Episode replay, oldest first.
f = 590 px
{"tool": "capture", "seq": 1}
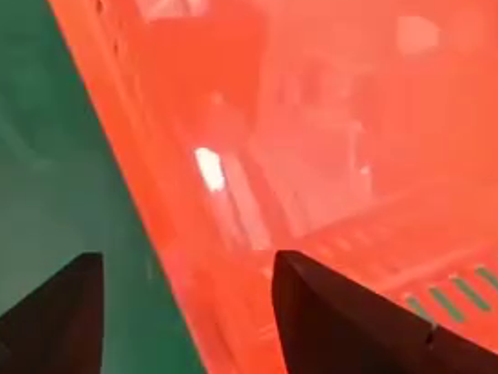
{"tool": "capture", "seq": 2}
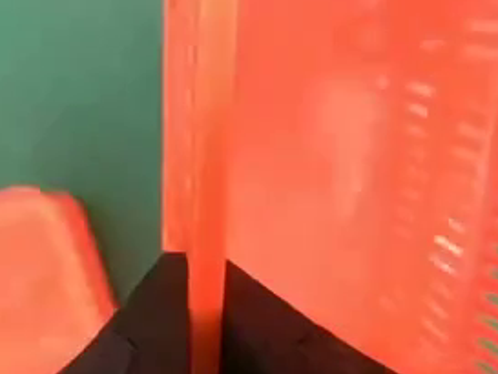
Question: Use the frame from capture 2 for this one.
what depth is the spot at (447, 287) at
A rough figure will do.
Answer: Somewhere near 22 centimetres.

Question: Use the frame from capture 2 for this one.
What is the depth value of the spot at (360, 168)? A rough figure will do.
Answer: 21 centimetres.

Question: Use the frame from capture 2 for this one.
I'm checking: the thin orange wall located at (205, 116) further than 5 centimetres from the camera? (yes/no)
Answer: yes

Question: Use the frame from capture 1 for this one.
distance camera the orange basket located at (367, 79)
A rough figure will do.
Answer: It's 15 centimetres away.

